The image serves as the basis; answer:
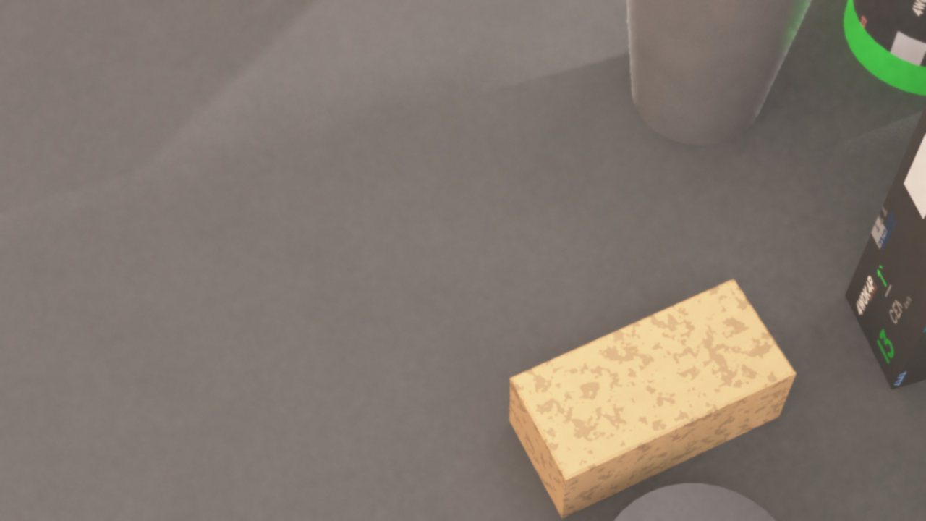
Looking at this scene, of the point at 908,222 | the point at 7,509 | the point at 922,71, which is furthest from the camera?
the point at 922,71

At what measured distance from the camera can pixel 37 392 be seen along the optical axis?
45.7 centimetres

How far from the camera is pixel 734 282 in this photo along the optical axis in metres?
0.434

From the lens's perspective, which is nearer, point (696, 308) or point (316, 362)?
point (696, 308)

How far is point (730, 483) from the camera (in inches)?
17.16

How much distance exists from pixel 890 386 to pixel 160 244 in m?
0.241

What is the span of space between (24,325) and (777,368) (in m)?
0.239

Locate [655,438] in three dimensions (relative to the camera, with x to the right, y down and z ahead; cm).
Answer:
(5.4, 5.1, 41.0)

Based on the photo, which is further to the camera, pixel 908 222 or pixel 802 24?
pixel 802 24

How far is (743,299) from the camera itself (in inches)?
16.96

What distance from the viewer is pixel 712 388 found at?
1.366 feet

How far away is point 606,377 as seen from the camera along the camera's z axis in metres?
0.419

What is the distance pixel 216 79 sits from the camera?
0.517 metres

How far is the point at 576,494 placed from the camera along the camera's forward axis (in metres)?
0.419

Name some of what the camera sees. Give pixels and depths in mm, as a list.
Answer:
- box (649,396): 416 mm

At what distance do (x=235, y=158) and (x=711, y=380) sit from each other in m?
0.185

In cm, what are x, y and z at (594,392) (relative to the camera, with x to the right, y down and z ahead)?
(3.8, 3.8, 41.7)

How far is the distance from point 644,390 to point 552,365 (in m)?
0.028
